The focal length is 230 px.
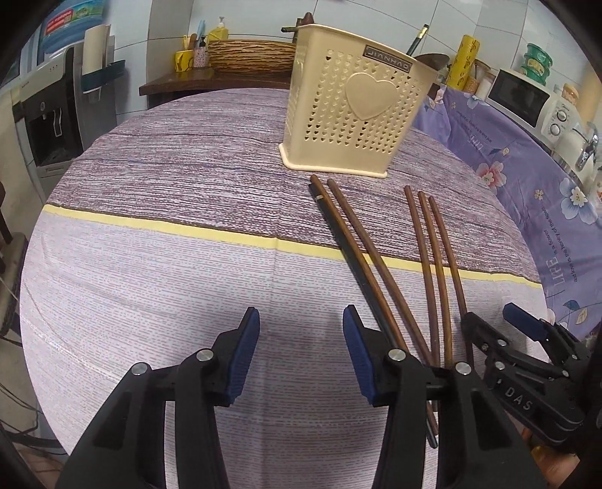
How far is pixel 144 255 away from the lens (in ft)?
0.458

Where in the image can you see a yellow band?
(150, 225)

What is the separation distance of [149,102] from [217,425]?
3.269 feet

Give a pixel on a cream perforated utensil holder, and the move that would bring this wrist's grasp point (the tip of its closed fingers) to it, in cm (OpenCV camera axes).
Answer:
[353, 112], offset (5.1, -17.2, 6.2)

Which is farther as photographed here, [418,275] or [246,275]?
[418,275]

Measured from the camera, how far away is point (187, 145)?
239mm

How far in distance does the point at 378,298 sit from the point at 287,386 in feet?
0.281

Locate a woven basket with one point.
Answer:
(248,56)

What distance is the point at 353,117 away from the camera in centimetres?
19.7

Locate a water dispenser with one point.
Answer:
[49,112]

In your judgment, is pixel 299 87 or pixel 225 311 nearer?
pixel 225 311

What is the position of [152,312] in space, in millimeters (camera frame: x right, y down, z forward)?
(-92, 37, 118)

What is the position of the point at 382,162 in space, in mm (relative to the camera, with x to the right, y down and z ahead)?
(98, -108, 252)

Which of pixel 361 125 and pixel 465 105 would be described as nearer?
pixel 361 125

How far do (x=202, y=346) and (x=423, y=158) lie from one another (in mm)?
446

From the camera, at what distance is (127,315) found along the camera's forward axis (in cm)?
11.1

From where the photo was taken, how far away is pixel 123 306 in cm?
11.3

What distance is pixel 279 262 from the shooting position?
160mm

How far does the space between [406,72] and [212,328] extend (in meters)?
0.268

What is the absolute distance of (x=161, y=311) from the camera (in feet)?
0.392

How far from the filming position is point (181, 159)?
219 millimetres
